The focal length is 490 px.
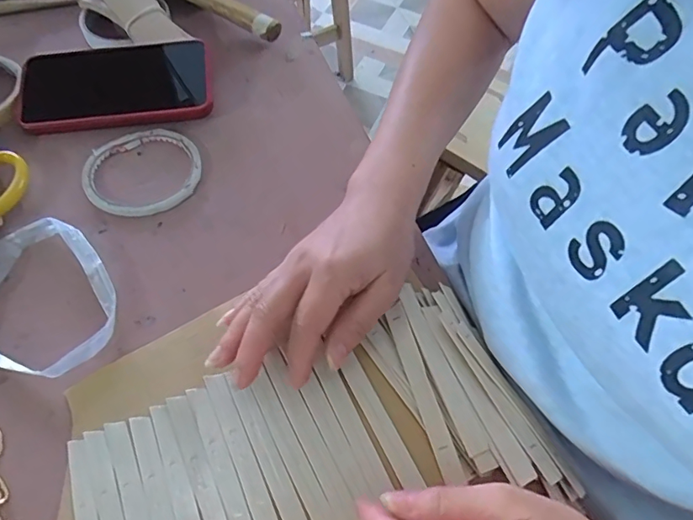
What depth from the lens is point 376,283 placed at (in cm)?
29.9

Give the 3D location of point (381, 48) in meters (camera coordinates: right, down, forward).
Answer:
(0.102, -0.637, 1.488)

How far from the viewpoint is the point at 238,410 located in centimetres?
30.4

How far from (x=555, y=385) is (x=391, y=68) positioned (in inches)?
54.41

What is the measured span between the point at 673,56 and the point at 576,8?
56 millimetres

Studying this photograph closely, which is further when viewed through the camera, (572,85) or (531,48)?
(531,48)

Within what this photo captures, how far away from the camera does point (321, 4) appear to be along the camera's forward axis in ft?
4.956

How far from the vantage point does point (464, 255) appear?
14.07 inches

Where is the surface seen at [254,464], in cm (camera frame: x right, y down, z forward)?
(-5.6, 12.3, 29.0)

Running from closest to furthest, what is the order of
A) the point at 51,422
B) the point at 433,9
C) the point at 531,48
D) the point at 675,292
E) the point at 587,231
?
the point at 675,292
the point at 587,231
the point at 531,48
the point at 51,422
the point at 433,9

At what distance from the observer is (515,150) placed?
25.7 centimetres

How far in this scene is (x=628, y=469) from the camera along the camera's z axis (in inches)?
10.71

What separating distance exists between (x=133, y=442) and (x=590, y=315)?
0.854 feet

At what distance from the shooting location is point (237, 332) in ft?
0.963

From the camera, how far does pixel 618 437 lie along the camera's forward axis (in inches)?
10.56

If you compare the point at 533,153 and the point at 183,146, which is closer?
the point at 533,153

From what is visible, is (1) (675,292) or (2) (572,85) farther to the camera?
(2) (572,85)

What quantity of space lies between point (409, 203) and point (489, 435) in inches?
5.99

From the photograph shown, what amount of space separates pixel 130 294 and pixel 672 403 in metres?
0.312

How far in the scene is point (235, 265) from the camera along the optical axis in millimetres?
358

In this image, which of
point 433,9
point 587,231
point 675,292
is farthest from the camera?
point 433,9

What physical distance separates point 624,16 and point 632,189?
0.225 feet

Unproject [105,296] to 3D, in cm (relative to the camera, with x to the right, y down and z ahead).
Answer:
(-16.9, 2.6, 33.1)
